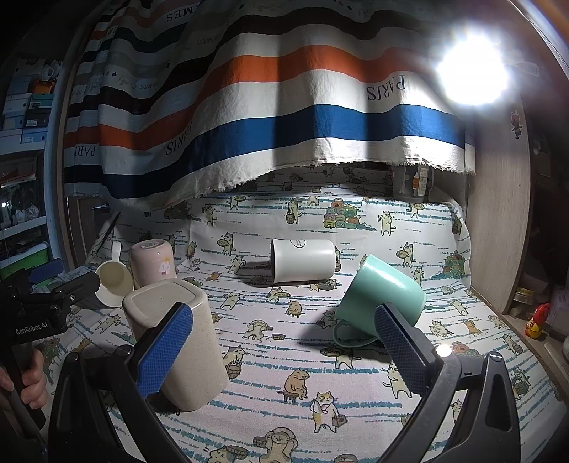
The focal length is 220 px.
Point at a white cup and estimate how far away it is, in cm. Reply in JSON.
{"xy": [302, 259], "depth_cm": 36.7}
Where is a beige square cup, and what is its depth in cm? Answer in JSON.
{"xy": [199, 356], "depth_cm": 14.0}
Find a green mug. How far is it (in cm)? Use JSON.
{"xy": [381, 296], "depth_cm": 21.0}
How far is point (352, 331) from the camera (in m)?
0.24
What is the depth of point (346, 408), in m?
0.14
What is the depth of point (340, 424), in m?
0.13
